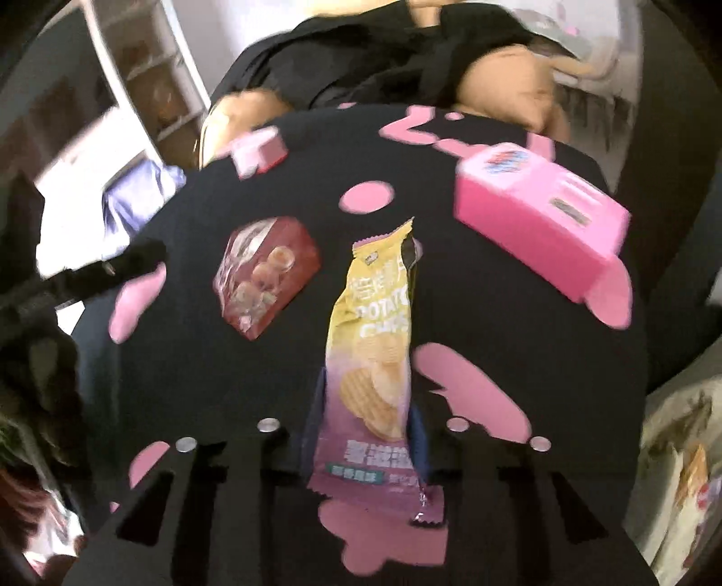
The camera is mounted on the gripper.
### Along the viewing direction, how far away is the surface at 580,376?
113 millimetres

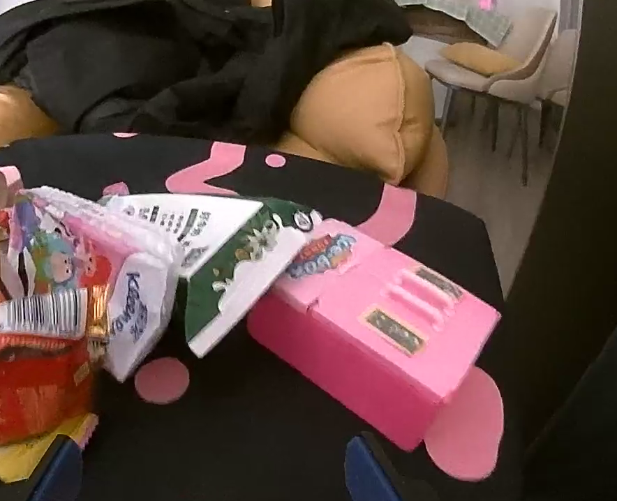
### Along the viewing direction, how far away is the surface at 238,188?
363 millimetres

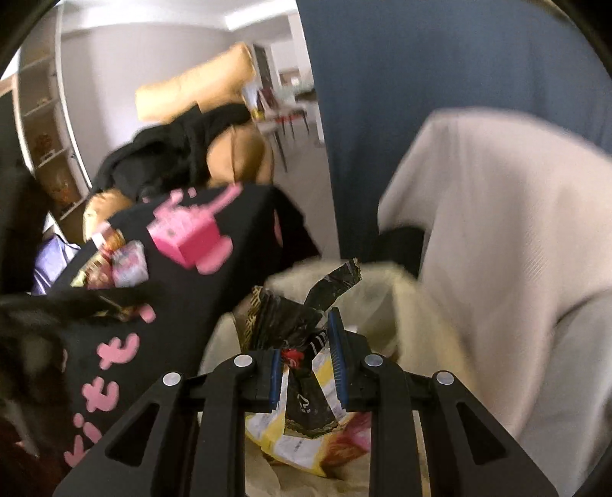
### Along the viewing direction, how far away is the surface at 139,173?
577 millimetres

